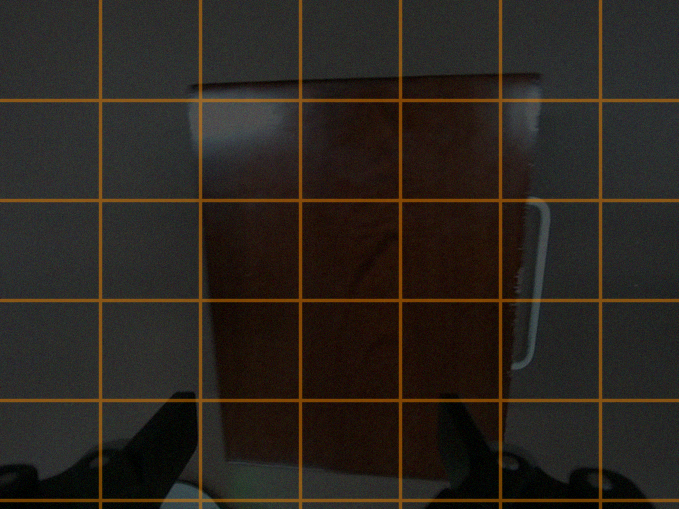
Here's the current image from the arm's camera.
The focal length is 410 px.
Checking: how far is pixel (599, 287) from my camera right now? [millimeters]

520 mm

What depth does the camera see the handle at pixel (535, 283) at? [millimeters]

529 mm

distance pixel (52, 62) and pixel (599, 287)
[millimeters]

771 mm

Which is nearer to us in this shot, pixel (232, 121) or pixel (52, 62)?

pixel (232, 121)

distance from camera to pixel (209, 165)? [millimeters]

329 mm

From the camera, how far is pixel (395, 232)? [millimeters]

322 mm

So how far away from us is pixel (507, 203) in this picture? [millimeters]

306 mm

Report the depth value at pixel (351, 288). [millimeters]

338 mm

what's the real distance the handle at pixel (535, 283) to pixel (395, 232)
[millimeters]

298 mm

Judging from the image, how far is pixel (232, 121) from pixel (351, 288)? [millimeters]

162 mm

